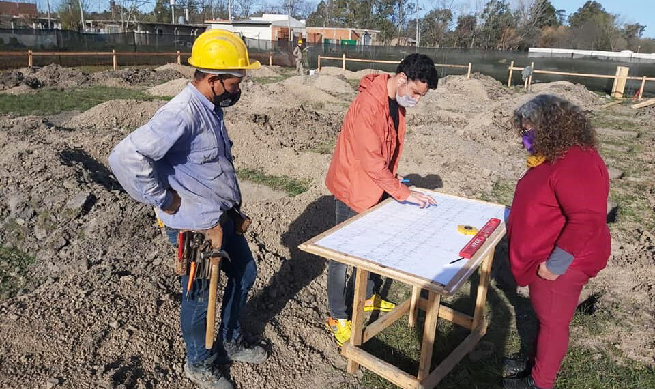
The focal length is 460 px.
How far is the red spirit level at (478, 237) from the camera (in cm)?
257.8
